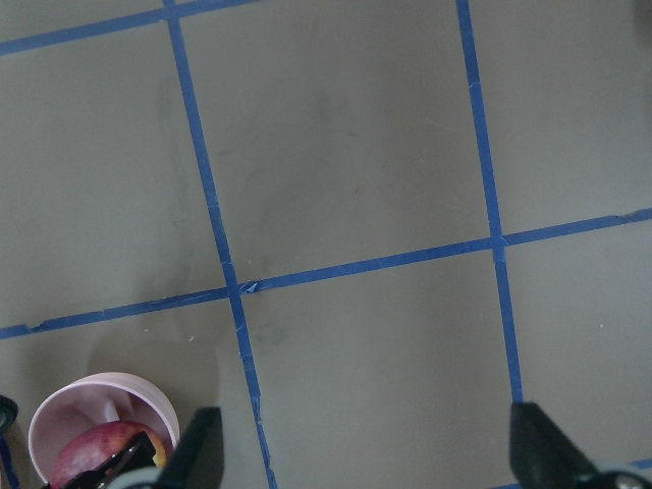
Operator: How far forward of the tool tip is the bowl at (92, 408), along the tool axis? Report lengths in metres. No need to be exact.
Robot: Looks like 0.24 metres.
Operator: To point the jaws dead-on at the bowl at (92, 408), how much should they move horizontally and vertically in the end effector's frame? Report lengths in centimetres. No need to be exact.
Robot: Shift 22 centimetres left and 11 centimetres down.
